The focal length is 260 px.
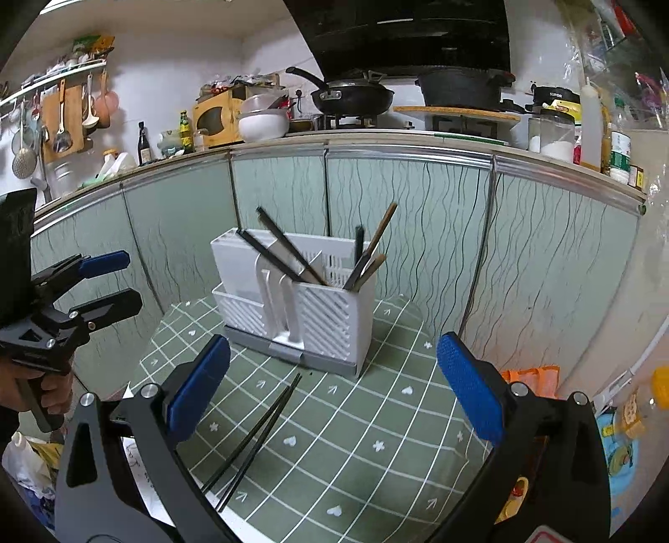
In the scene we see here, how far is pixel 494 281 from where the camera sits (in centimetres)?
55.2

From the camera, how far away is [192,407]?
0.229 feet

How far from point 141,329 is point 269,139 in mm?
825

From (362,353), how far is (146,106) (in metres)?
1.515

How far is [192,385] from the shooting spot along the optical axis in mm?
73

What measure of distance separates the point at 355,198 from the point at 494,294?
45.8cm

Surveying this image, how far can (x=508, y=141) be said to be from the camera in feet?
2.543

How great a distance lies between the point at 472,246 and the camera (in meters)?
0.563

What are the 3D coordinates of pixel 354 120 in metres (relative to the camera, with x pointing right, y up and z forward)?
(0.099, 0.628, 0.970)

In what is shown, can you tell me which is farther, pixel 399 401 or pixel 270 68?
pixel 270 68

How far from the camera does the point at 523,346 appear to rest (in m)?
0.560

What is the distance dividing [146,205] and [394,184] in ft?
2.521

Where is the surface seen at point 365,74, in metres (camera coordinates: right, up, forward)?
(0.125, 0.712, 0.744)

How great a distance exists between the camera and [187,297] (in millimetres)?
892

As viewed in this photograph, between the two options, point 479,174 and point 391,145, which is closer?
point 479,174

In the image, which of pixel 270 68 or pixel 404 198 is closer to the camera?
pixel 404 198

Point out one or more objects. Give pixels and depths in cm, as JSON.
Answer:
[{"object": "green patterned mat", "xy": [356, 430], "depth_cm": 28.1}, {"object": "white slotted utensil holder", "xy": [293, 301], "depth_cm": 32.6}]

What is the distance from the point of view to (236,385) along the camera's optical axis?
34.5cm
